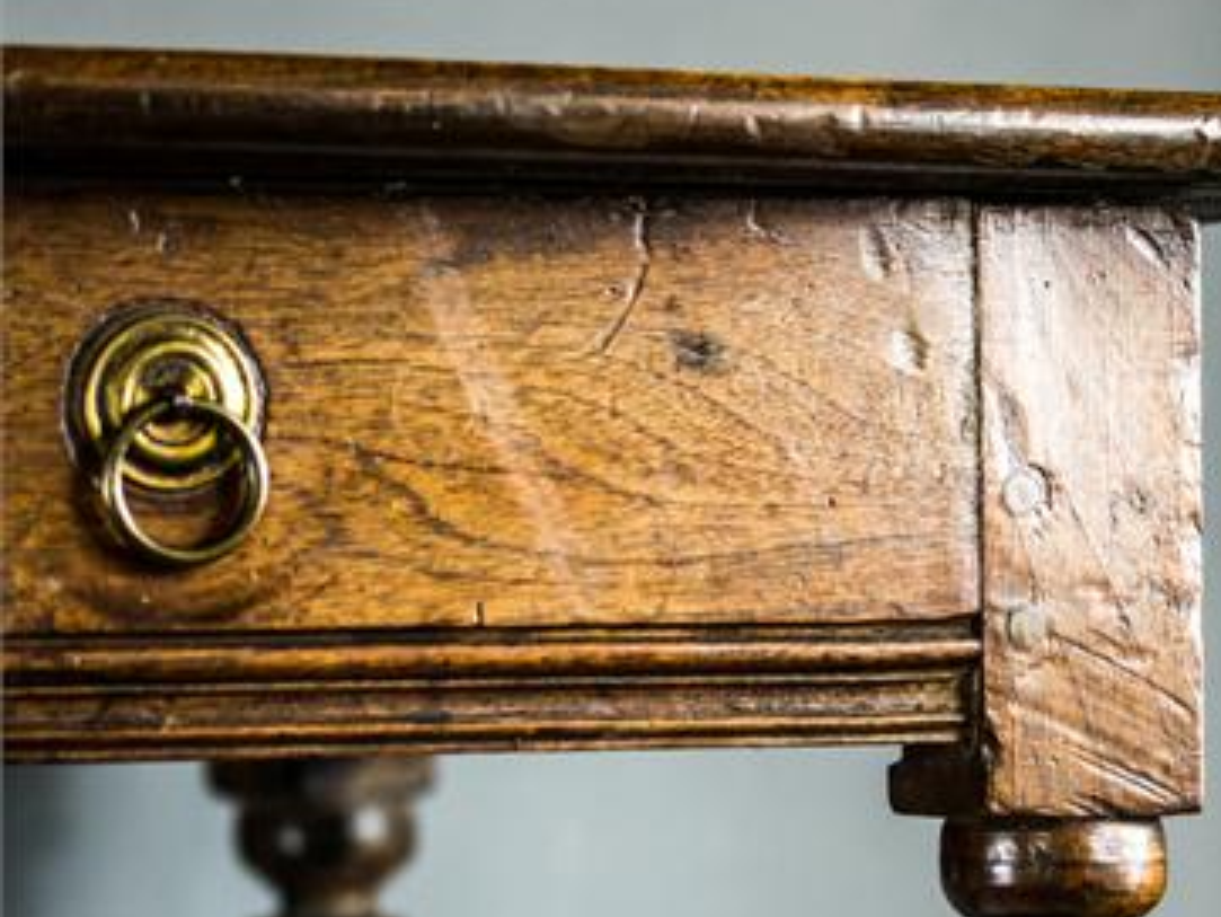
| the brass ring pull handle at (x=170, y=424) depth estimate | 96.1 centimeters |
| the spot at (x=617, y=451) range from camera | 98.6 centimeters |
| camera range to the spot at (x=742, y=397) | 99.4 centimeters |
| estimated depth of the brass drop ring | 96.7 centimeters |
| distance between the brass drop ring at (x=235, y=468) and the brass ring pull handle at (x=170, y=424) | 1.7 centimeters |
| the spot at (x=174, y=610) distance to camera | 96.6 centimeters |
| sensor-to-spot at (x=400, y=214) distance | 97.6 centimeters |
